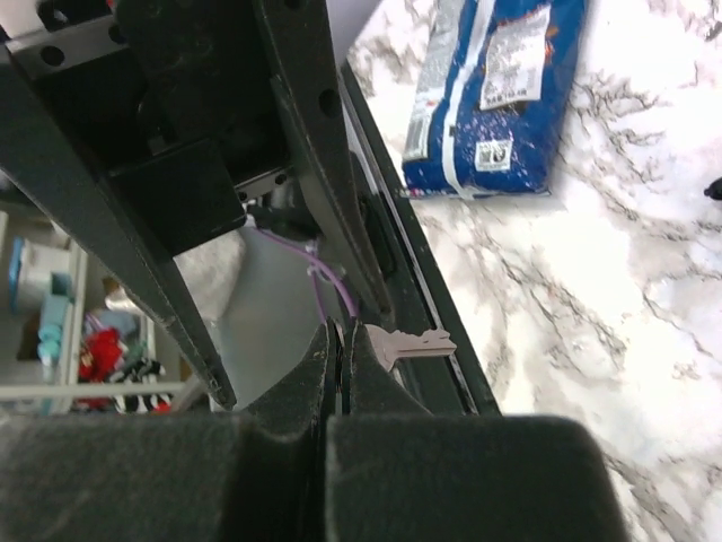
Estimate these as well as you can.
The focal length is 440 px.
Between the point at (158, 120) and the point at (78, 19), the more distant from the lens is the point at (158, 120).
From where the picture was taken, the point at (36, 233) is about 2.167 meters away.
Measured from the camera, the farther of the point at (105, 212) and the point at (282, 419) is the point at (105, 212).
